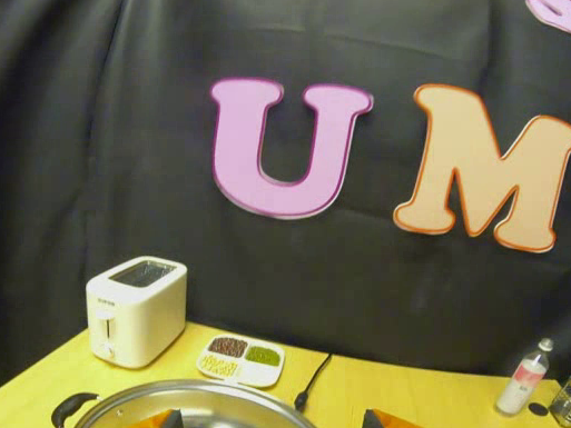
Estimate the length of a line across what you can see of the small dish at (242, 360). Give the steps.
Real size ≈ 15.4 cm
Opposite edges: (201, 352), (283, 369)
Size in the image = sqrt((283 - 201)^2 + (369 - 352)^2) = 84 px
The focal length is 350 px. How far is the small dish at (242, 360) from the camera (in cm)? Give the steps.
Depth = focal length * real size / size in the image = 350 * 15.4 / 84 = 64.2 cm
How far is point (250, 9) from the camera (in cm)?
52.4
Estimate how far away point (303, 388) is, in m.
0.59
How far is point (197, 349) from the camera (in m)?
0.66
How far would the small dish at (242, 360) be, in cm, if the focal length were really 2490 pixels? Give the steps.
Depth = focal length * real size / size in the image = 2490 * 15.4 / 84 = 456.5 cm
